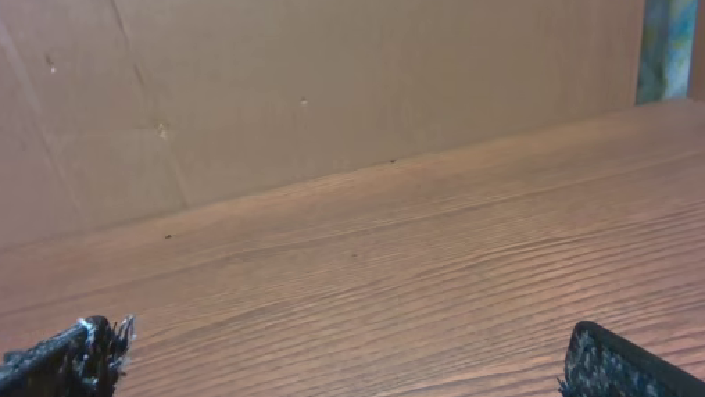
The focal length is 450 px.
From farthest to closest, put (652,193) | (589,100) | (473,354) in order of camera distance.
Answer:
(589,100)
(652,193)
(473,354)

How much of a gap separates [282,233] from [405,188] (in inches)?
6.47

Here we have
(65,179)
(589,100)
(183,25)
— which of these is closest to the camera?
(183,25)

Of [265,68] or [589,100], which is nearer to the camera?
[265,68]

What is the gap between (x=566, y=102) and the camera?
64.4cm

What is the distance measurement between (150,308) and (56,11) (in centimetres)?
37.2

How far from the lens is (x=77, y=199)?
0.619 metres

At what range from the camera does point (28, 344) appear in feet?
1.415

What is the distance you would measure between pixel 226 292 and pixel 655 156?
19.68 inches

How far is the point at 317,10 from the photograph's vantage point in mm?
552

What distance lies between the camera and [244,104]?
0.592 m

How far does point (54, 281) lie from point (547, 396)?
53.1 centimetres

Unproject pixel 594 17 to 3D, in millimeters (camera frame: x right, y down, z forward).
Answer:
(328, -245, 596)

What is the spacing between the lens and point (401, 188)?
0.572 m

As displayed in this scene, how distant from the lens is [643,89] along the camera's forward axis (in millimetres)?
651

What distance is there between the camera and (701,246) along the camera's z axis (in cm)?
37.5

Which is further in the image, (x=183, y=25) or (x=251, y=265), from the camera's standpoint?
(x=183, y=25)

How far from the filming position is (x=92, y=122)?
0.579 m

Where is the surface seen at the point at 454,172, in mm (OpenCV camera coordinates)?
(131, -34, 580)

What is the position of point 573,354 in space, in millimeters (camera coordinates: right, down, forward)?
(46, 33, 96)

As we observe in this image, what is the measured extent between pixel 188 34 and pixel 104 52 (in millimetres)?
105

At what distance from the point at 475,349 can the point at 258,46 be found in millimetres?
435

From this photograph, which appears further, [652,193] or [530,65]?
[530,65]
